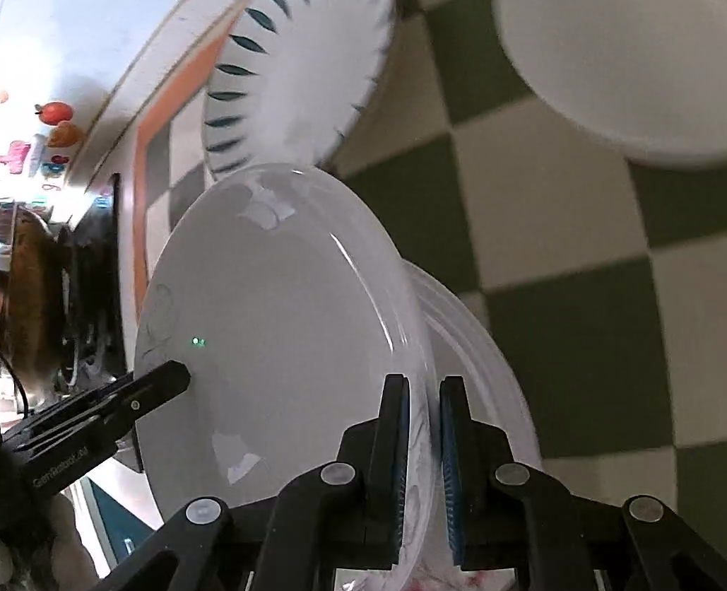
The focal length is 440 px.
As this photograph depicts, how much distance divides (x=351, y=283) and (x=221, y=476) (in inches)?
5.53

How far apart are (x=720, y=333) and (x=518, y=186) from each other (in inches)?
4.28

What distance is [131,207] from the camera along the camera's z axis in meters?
0.481

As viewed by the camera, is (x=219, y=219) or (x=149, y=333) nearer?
(x=219, y=219)

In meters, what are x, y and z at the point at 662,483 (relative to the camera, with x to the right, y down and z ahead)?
(0.122, 0.082, 0.140)

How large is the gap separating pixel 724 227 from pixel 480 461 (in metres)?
0.136

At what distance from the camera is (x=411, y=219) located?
219 millimetres

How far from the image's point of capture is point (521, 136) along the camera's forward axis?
17.9 centimetres

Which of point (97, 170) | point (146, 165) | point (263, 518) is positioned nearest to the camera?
point (263, 518)

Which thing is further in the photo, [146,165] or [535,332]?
[146,165]

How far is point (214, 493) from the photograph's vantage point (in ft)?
0.704

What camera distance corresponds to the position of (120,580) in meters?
0.051

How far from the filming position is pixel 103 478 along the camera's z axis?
26.34 inches

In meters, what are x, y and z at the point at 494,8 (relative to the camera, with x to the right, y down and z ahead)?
(0.063, -0.148, 0.183)

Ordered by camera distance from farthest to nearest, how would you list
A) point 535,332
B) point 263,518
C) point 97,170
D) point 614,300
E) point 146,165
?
point 97,170 → point 146,165 → point 535,332 → point 614,300 → point 263,518

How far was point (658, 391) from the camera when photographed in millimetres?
143

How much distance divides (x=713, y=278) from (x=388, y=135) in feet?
0.580

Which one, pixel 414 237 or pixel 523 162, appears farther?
pixel 414 237

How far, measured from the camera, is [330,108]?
254 millimetres

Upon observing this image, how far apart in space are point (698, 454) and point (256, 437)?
204mm

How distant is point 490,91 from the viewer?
18.8 cm

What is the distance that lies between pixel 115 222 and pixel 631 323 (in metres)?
0.588

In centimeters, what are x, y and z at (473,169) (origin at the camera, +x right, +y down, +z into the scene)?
(5.1, -6.0, 19.6)
